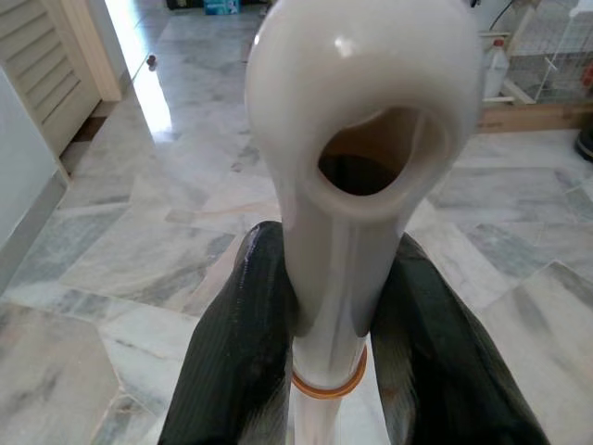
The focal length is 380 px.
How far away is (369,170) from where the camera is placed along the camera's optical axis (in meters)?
0.062

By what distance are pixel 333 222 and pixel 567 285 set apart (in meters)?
1.239

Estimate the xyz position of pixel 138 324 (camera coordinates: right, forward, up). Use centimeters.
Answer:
(-41.9, 98.0, -26.7)

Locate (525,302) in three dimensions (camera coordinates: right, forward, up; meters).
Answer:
(0.596, 1.004, -0.214)

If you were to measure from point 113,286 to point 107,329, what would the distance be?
5.52 inches

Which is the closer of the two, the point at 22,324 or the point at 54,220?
the point at 22,324

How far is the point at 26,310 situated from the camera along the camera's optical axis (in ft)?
3.347

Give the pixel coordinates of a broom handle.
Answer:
(345,185)

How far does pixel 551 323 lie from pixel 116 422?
3.468 ft

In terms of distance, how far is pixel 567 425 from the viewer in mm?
799

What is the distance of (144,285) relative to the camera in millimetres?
1074

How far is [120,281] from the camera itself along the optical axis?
1.085m

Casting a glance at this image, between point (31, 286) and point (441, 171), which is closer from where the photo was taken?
point (441, 171)

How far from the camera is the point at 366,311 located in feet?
0.253

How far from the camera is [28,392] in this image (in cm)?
86.4

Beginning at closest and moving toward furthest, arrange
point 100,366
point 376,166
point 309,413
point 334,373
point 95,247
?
point 376,166 < point 334,373 < point 309,413 < point 100,366 < point 95,247

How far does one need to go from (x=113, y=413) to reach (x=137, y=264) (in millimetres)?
429

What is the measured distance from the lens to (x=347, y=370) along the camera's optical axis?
0.331 feet
